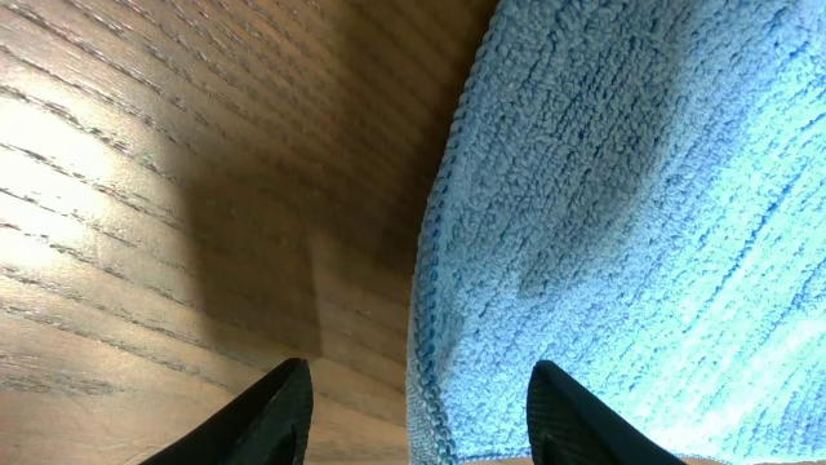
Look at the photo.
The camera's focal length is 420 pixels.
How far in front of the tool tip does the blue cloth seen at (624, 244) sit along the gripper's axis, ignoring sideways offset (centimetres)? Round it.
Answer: 3
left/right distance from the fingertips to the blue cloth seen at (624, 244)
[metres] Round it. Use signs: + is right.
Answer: +0.06
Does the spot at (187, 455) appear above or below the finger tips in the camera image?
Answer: below
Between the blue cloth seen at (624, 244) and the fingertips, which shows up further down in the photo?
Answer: the fingertips
